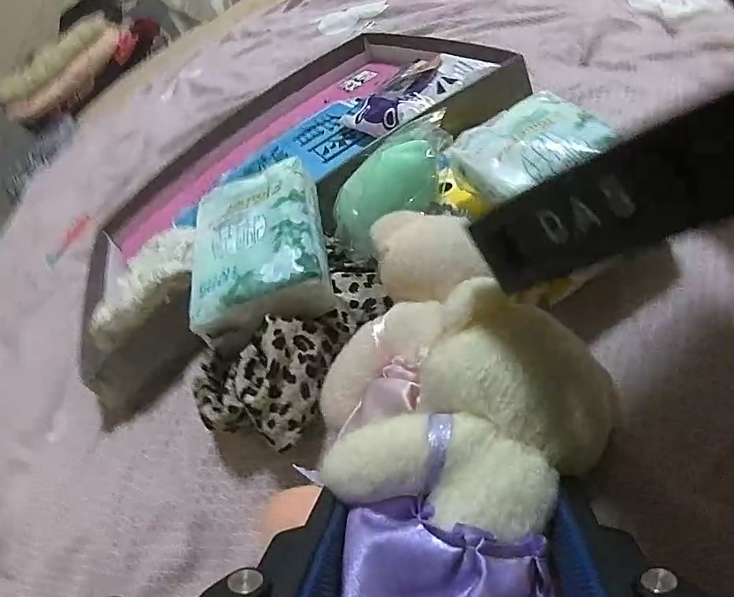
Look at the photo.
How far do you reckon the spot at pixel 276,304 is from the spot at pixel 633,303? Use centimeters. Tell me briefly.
About 12.7 centimeters.

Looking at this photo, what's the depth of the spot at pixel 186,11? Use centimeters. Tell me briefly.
Roughly 224.0 centimeters from the viewpoint.

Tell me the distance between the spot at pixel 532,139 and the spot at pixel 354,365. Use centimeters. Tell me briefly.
About 10.4 centimeters.

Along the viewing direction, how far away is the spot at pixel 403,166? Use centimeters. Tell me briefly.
Its depth is about 19.0 centimeters.

